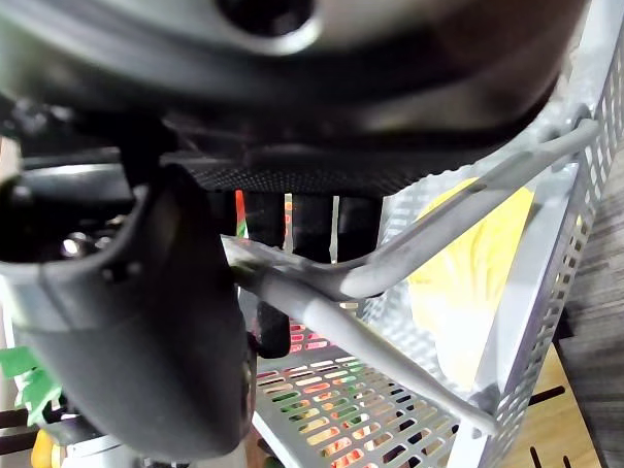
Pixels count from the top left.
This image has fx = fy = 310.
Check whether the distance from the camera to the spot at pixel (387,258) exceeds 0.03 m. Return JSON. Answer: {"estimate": true}
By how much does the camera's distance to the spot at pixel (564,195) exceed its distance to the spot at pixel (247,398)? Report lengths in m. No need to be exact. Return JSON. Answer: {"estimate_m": 0.07}
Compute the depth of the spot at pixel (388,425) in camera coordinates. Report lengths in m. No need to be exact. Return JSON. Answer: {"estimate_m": 0.24}
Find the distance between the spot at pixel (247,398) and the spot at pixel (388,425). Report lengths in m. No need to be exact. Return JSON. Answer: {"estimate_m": 0.21}
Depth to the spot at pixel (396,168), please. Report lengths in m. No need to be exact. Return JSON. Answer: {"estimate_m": 0.07}
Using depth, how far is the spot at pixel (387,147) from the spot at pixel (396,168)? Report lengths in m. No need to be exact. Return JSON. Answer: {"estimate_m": 0.01}
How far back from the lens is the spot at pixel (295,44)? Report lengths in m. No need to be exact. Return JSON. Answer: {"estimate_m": 0.04}
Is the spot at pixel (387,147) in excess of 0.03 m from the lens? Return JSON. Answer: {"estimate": true}
